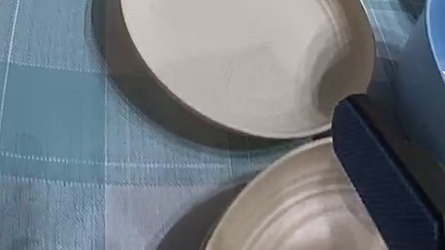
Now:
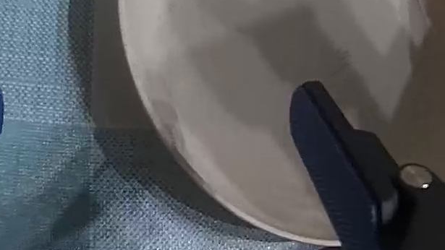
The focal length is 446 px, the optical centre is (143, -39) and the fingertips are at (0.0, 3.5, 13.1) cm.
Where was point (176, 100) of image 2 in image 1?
[163, 64]
